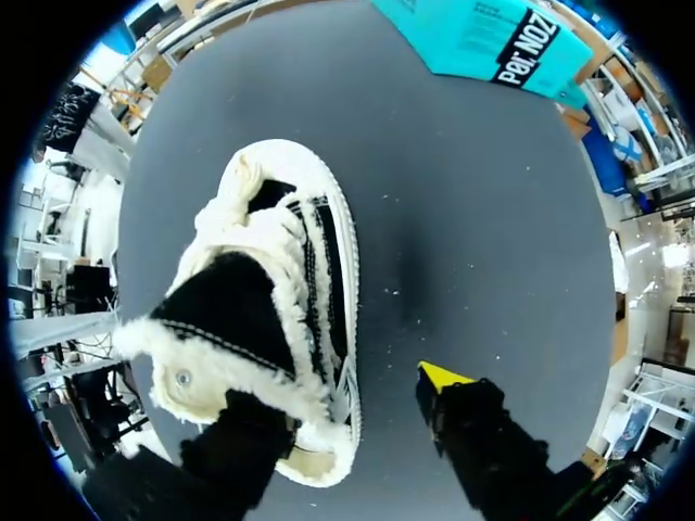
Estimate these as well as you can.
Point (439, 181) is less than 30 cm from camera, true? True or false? true
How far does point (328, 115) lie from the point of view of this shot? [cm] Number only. 17.6
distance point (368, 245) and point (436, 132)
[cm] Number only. 12.8
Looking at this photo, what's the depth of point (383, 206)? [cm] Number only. 17.1
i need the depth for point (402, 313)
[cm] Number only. 16.8
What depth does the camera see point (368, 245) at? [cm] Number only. 17.0
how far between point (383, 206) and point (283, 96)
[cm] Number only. 17.6
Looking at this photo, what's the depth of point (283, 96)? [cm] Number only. 17.8
